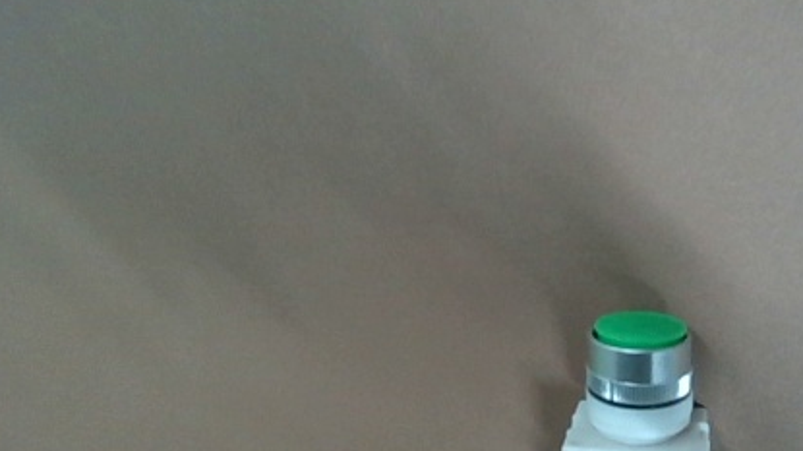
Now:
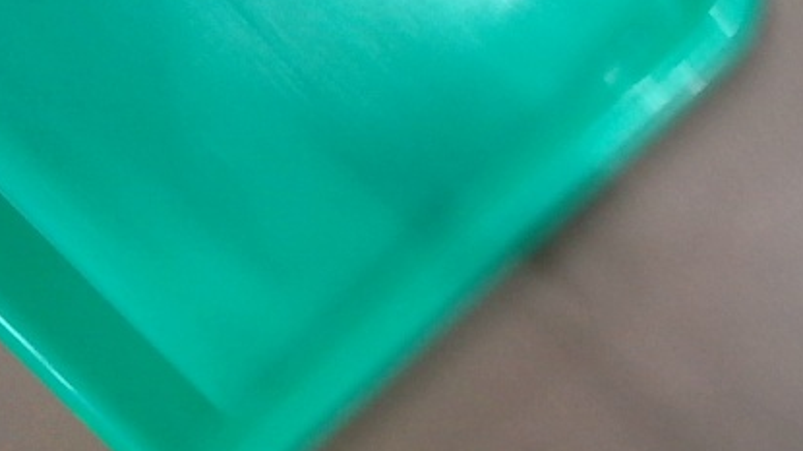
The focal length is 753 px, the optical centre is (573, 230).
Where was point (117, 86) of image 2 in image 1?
out of view
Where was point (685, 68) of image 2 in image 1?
out of view
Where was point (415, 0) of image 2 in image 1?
out of view
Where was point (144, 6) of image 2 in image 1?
out of view
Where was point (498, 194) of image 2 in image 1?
out of view
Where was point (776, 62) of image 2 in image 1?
out of view
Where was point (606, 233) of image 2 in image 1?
out of view
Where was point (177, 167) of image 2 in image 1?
out of view
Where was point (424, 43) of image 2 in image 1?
out of view
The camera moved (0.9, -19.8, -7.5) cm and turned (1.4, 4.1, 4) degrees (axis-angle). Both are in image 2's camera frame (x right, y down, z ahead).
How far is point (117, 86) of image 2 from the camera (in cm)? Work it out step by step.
In image 1: out of view, so can't triangulate
Estimated depth: about 24.2 cm
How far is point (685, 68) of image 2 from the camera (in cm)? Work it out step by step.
In image 1: out of view, so can't triangulate
Estimated depth: about 20.3 cm
